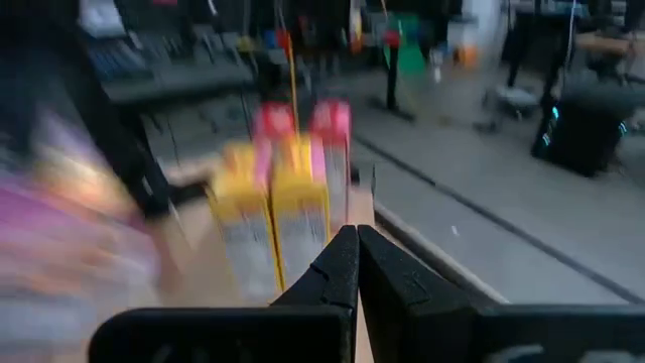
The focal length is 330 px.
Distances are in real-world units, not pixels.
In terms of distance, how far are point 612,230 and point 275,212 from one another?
2.29 m

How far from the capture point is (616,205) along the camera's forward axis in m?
2.02

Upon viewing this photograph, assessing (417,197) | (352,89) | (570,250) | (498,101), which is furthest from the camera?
(352,89)

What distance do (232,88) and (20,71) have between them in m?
0.93

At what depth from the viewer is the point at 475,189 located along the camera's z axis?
2208mm

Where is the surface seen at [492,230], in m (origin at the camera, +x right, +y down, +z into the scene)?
(0.922, 0.278, 1.851)

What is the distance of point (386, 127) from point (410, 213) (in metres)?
1.31

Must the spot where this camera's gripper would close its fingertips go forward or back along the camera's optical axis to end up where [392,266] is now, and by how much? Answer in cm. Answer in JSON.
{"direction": "back", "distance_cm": 3.5}

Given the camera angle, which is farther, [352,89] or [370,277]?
[352,89]

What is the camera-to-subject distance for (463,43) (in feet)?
13.46

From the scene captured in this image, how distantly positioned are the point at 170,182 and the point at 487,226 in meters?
1.74

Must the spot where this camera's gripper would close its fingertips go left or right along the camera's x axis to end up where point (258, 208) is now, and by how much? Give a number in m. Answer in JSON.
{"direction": "left", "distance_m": 0.063}

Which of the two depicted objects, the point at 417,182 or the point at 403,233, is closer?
the point at 403,233

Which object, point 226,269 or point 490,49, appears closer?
point 226,269

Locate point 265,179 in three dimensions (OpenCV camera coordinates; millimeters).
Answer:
(-48, -1, 243)

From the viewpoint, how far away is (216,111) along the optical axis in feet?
10.39

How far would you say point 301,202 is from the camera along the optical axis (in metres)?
0.24

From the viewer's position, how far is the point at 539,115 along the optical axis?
3.23 metres

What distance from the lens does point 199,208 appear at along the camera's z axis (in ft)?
2.15

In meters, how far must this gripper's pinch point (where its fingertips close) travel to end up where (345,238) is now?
0.02

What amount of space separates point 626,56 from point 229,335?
3.29 metres

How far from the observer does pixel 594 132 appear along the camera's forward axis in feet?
7.12

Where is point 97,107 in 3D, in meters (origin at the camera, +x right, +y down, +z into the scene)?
(-0.341, -0.108, 0.474)

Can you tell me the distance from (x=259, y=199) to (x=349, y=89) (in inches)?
156.96

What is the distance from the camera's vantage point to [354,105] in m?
3.64

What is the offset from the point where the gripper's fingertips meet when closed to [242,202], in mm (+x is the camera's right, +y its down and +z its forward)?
(-74, -4, 126)

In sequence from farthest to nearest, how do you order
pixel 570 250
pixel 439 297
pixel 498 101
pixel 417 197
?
pixel 498 101 → pixel 417 197 → pixel 570 250 → pixel 439 297
